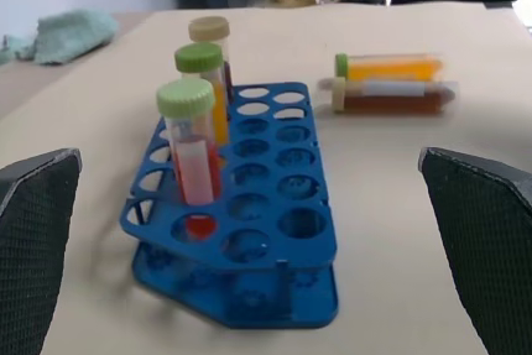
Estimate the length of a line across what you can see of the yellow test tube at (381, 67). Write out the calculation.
Real size ≈ 11.3 cm
Edge pixels: (335, 67), (440, 68)
Size in the image = √((440 - 335)² + (68 - 67)²) = 105 px
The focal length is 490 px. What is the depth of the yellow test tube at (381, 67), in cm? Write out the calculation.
Depth = focal length · real size / size in the image = 490 · 11.3 / 105 = 52.7 cm
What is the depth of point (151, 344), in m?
0.267
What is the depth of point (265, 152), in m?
0.361
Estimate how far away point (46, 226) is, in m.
0.084
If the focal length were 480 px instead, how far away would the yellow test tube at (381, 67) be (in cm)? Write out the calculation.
Depth = focal length · real size / size in the image = 480 · 11.3 / 105 = 51.7 cm
